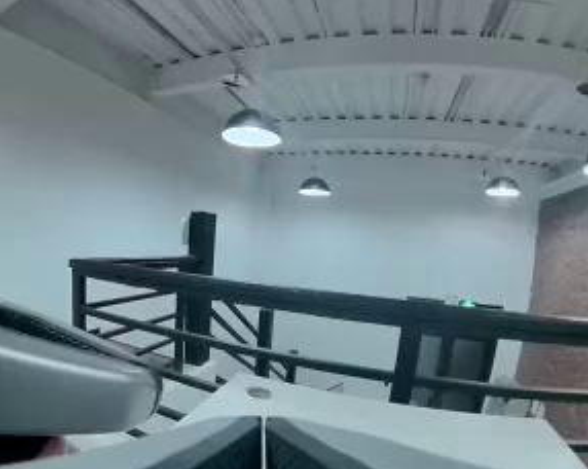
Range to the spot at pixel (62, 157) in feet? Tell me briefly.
Around 7.2 ft.
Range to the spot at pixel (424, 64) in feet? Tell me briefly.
Around 7.5 ft.
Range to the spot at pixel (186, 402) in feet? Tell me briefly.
Around 5.8 ft.
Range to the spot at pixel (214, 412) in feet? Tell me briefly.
Around 1.8 ft.
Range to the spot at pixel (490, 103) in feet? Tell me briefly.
Around 10.6 ft.
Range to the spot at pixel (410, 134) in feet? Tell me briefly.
Around 13.1 ft.
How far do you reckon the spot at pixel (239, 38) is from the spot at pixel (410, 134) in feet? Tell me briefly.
About 8.2 ft apart.
